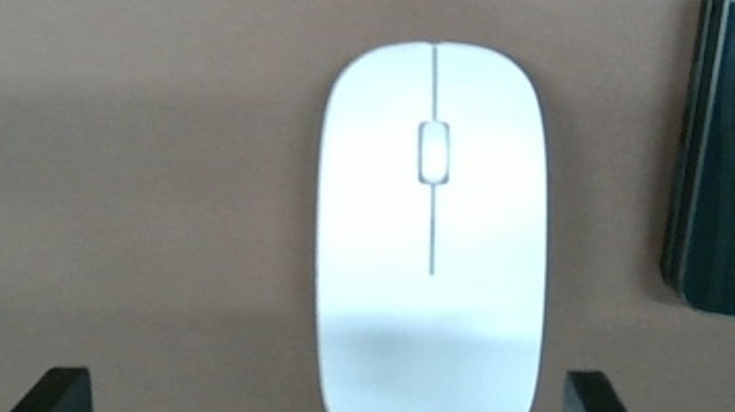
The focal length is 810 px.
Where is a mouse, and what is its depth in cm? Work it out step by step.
Position in the image: (435, 148)
Endpoints: (317, 248), (545, 248)
Size in the image = 545 - 317 = 228 px
Physical size ≈ 5.7 cm
Depth = focal length · physical size / size in the image = 810 · 5.7 / 228 = 20.2 cm
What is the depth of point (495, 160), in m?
0.20
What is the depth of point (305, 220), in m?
0.22
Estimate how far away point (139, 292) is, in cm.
22.8
